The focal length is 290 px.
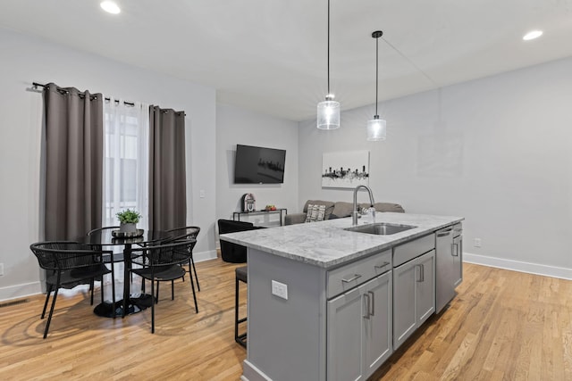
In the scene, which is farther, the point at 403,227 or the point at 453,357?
the point at 403,227

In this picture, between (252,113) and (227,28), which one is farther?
(252,113)

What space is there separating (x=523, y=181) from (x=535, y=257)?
41.1 inches

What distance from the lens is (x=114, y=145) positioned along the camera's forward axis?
3.64 meters

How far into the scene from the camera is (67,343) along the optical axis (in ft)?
7.29

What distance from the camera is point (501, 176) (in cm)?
414

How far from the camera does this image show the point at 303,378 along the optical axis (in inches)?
58.3

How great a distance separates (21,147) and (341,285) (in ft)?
11.8

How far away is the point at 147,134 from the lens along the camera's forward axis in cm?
392

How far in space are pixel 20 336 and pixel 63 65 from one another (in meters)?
2.83

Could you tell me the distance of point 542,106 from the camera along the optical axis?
3.82 meters

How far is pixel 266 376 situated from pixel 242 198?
445cm

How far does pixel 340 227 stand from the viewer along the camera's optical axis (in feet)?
7.99

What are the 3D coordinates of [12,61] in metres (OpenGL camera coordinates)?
(-2.87, 1.36, -3.02)

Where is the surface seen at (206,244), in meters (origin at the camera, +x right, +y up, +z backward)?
(-1.28, -0.88, -4.66)

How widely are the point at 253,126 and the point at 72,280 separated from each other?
14.5 ft

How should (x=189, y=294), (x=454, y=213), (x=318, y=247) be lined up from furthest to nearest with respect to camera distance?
(x=454, y=213)
(x=189, y=294)
(x=318, y=247)

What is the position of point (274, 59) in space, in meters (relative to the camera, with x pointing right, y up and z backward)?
(-0.14, 1.66, -3.64)

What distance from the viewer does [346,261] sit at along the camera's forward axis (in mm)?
1528

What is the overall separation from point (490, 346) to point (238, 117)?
520 centimetres

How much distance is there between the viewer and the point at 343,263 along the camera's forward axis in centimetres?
152

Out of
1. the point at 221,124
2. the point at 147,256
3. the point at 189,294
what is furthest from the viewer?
the point at 221,124

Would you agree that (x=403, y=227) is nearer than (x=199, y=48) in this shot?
Yes
